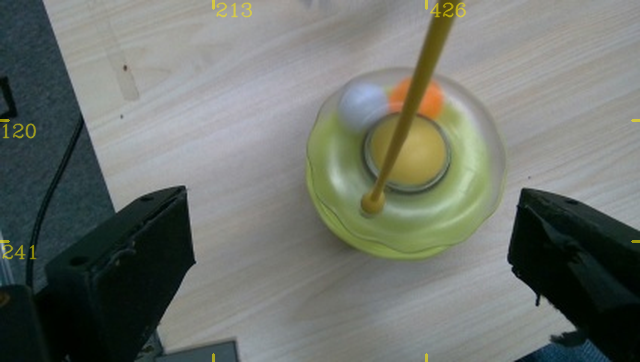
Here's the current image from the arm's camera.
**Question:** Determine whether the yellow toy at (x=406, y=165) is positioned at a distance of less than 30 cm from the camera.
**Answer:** Yes.

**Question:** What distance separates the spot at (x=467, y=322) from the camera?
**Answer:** 18.3 cm.

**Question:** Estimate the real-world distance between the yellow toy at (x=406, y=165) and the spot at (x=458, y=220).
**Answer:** 3.3 cm.

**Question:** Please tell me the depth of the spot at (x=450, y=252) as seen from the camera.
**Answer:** 18.8 cm.

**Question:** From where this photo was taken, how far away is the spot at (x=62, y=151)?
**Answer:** 85.1 cm.

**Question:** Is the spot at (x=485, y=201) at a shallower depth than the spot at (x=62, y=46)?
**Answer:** Yes.

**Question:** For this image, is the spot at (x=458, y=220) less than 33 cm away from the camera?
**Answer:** Yes.

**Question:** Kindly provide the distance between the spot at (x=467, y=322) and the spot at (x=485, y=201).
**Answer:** 8.4 cm.

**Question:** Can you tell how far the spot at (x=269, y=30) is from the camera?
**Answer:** 21.0 cm.

